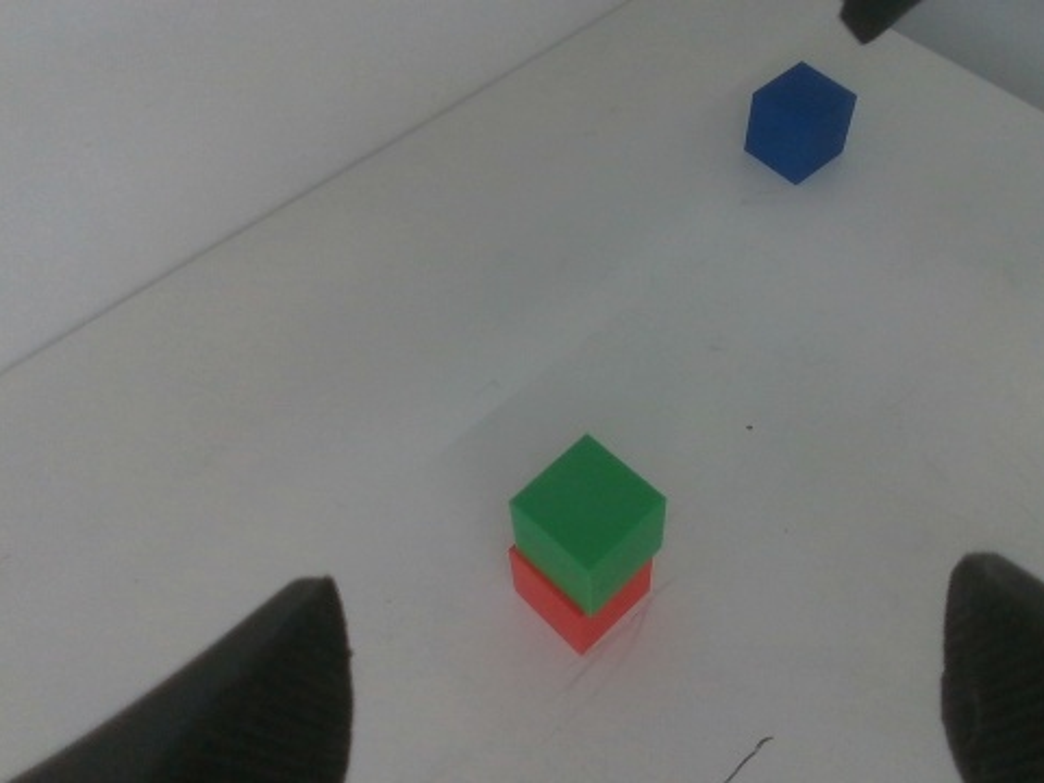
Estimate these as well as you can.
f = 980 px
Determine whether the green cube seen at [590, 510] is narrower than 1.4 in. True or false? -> false
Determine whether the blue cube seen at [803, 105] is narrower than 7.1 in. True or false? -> true
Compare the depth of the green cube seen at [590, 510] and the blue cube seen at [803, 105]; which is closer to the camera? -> The green cube.
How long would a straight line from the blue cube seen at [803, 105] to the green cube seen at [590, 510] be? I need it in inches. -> 14.9 in or so.
